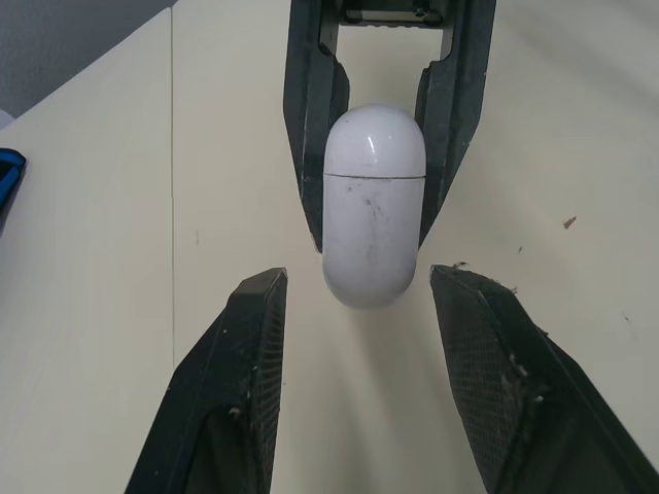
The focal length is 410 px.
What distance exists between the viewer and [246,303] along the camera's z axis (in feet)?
0.24

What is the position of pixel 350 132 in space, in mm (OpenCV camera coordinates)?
(4, -25, 86)

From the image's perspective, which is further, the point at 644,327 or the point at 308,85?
the point at 644,327

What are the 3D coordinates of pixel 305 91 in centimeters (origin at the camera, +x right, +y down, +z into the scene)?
(-0.6, -4.0, 10.3)

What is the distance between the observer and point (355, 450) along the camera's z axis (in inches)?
7.43

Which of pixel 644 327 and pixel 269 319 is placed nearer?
pixel 269 319

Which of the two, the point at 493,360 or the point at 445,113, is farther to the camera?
the point at 445,113

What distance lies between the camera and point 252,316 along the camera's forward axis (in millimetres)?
72

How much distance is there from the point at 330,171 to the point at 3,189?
50.6 centimetres

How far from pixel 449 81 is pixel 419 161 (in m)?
0.03

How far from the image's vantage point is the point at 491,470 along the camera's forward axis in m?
0.07

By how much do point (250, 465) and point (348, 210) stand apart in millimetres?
51

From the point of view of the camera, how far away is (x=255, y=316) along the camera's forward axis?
7.1cm

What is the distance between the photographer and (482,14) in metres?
0.10

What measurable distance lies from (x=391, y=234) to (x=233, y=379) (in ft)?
0.14

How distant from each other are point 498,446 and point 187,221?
294 mm

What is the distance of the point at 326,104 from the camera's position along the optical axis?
0.330ft

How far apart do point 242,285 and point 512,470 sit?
5.7 cm

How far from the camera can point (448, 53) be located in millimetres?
100

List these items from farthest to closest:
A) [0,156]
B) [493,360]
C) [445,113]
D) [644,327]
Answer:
[0,156] > [644,327] > [445,113] > [493,360]

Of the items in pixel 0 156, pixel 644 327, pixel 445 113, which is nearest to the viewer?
pixel 445 113

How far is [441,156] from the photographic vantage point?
10.0cm

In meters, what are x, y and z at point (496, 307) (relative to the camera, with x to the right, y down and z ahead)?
(0.030, 0.011, 0.072)
